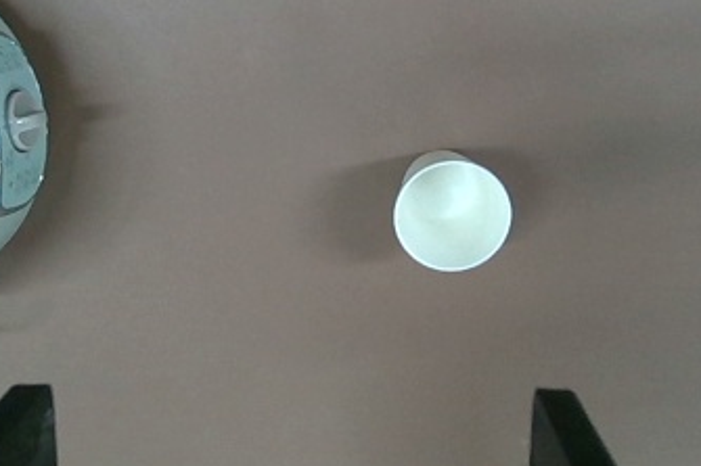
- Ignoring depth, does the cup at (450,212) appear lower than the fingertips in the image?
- Nope.
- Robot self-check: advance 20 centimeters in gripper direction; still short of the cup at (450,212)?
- Yep
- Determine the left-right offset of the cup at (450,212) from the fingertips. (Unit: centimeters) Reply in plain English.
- The lateral offset of the cup at (450,212) from the gripper fingertips is 8.0 centimeters to the right.
